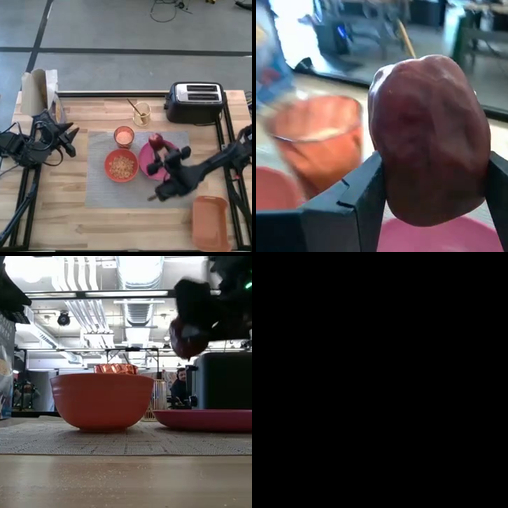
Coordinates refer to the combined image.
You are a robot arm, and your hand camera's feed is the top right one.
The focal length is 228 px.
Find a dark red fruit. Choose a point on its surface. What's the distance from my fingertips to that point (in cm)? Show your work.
Where the fingertips would meet: pixel (436, 164), depth ~ 10.9 cm
Dark red fruit: pixel (430, 136), depth ~ 9.1 cm
Forward = object depth - fingertip depth = 9.1 - 10.9 = -1.8 cm
Right of the fingertips ~ -0.4 cm
Down from the fingertips ~ -1.4 cm
Total distance = sqrt(forward**2 + right**2 + down**2) = sqrt((-1.8)**2 + (-0.4)**2 + (-1.4)**2) = 2.3 cm
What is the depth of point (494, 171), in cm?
8.9
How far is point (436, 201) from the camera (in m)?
0.098
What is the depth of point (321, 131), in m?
0.270
